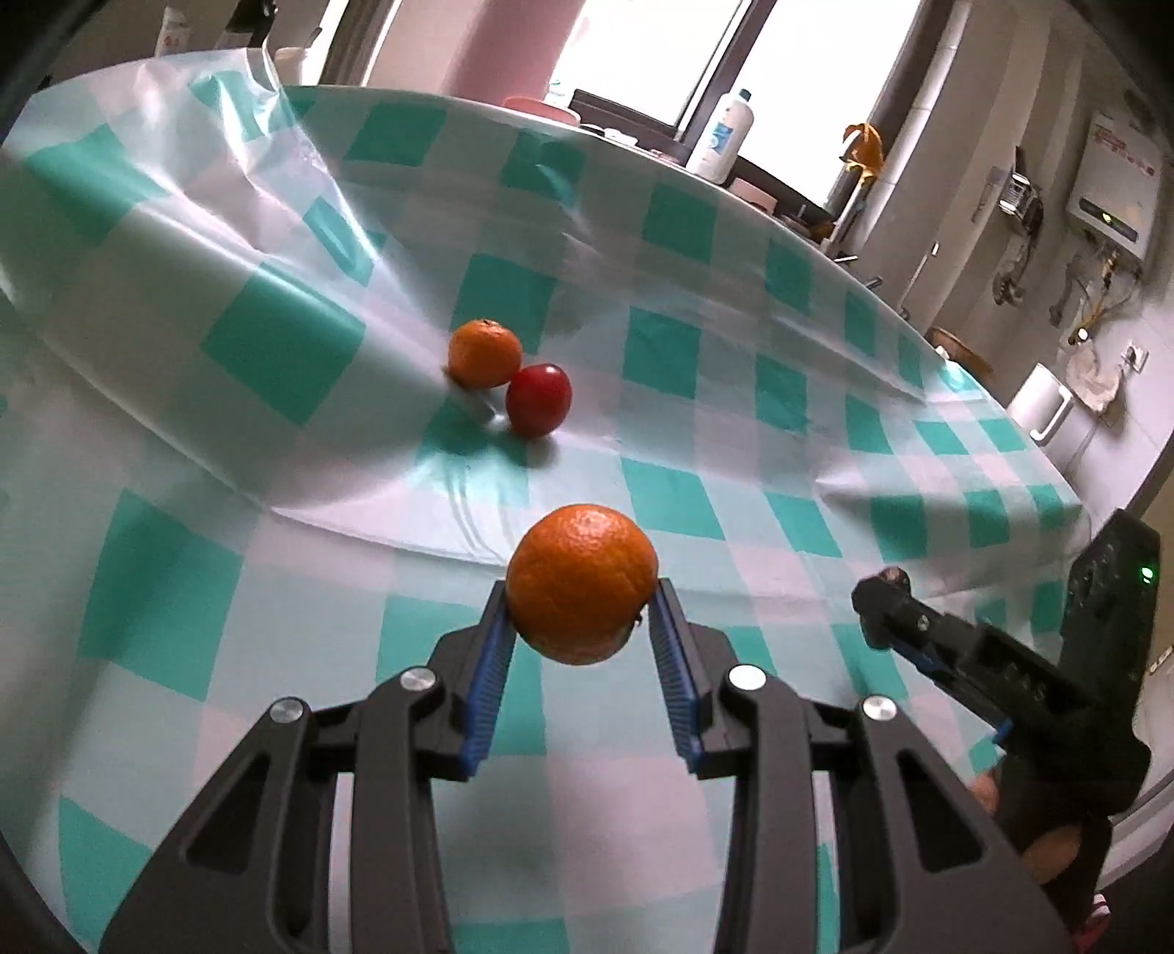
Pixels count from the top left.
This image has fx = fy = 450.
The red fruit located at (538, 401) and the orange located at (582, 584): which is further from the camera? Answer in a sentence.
Of the pair the red fruit located at (538, 401) and the orange located at (582, 584), the one farther out is the red fruit.
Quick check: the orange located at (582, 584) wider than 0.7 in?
Yes
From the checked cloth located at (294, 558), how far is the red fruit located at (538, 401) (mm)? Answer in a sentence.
The checked cloth located at (294, 558) and the red fruit located at (538, 401) are 143 mm apart.
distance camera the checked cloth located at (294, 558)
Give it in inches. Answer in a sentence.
Seen from the camera, the checked cloth located at (294, 558) lies at a depth of 5.5 in.
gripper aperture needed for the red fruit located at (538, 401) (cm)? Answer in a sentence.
The span of the red fruit located at (538, 401) from edge to edge is 3.6 cm.
